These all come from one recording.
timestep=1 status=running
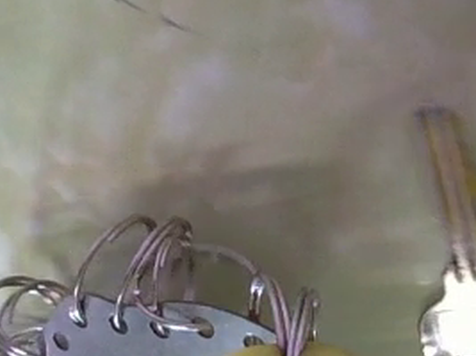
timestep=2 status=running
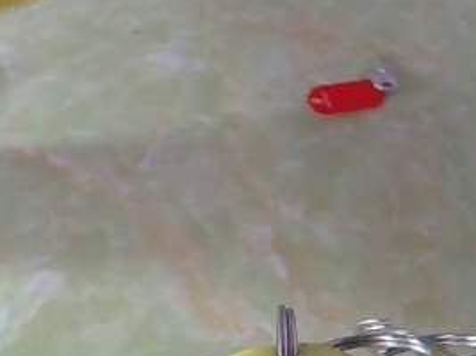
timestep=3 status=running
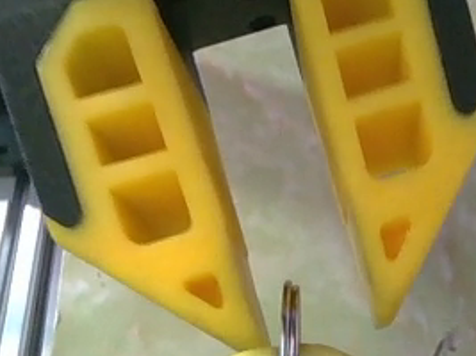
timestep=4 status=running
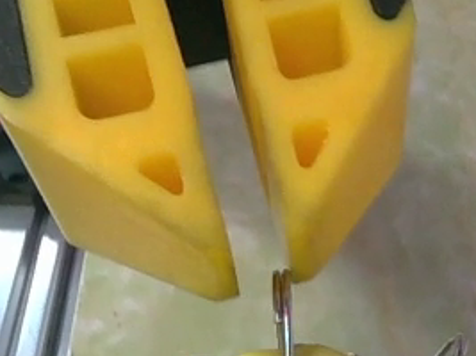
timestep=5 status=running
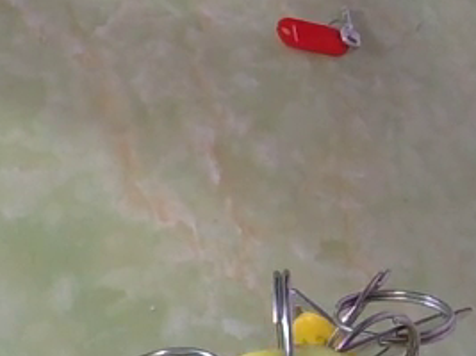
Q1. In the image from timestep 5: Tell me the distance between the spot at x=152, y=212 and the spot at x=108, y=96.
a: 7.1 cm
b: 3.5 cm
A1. a

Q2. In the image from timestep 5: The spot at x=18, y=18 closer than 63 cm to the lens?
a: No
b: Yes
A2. b

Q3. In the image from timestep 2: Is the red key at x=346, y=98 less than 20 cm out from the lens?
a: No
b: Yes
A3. a

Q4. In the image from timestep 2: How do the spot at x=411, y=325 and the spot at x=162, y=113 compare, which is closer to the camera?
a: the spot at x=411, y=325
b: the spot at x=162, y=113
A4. a

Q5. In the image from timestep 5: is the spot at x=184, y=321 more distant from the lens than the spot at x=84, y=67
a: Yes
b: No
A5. b

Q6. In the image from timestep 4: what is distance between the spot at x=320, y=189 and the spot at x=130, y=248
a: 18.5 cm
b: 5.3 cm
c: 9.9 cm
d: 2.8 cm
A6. d

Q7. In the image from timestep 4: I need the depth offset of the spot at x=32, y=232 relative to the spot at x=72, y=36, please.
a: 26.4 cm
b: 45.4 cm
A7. a

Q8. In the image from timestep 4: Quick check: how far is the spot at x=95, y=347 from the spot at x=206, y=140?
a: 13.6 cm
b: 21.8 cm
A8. a

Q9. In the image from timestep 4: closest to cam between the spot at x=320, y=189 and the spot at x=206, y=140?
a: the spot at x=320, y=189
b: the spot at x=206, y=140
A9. a

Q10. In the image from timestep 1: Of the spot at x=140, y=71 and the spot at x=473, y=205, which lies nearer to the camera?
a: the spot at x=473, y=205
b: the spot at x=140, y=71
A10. a

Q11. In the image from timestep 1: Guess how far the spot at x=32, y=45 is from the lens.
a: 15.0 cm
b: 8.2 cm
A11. a

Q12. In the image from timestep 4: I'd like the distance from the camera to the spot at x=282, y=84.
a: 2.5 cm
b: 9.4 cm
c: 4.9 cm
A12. b

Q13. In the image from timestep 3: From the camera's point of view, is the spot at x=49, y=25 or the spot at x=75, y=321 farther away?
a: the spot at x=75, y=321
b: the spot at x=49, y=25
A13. a

